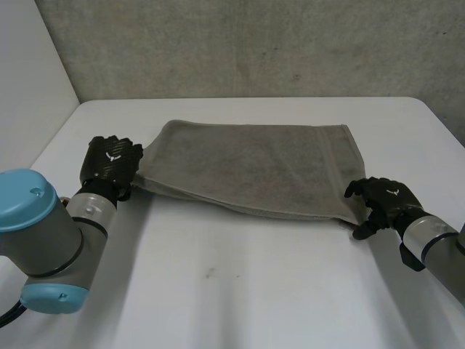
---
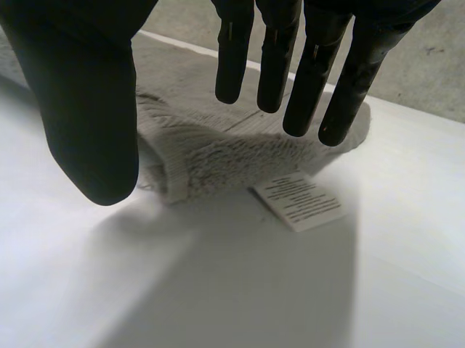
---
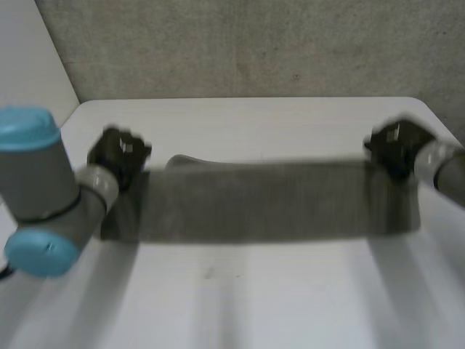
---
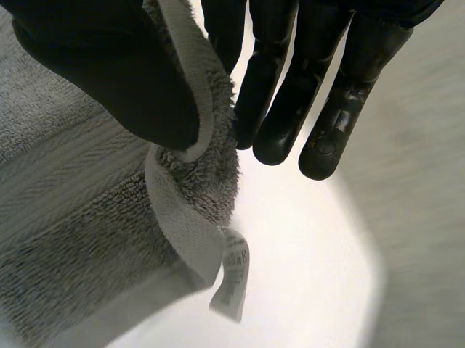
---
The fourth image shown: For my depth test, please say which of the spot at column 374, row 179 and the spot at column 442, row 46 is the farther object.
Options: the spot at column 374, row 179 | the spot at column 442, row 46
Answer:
the spot at column 374, row 179
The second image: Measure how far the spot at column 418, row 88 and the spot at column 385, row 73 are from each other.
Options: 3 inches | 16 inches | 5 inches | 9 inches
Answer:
3 inches
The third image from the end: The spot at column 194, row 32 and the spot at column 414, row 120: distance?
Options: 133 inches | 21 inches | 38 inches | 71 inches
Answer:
21 inches
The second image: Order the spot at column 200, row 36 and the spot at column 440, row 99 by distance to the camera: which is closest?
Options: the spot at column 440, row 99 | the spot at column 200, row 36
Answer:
the spot at column 440, row 99
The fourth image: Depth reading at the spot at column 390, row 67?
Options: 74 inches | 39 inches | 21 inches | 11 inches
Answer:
21 inches
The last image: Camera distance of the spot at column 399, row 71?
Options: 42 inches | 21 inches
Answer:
21 inches
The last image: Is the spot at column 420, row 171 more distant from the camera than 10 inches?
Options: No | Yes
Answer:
Yes
